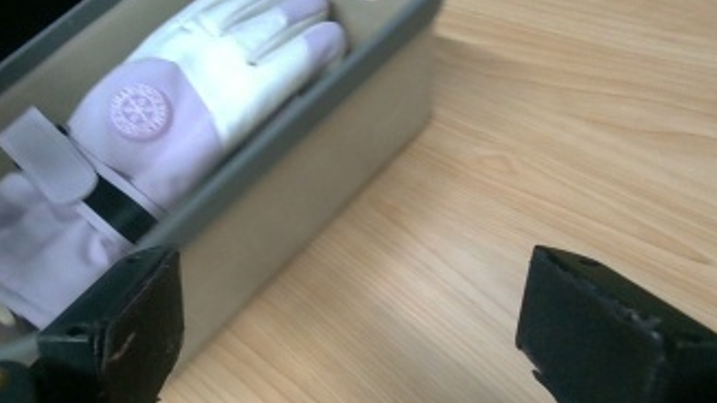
Should a planner that only sees the left half of the picture be able to grasp the white glove?
Yes

After turning this image 90 degrees to the right, is the round purple badge in the bottom or top half?
Top

Which side of centre, right or left, is the only one the white glove is absent from?
Right

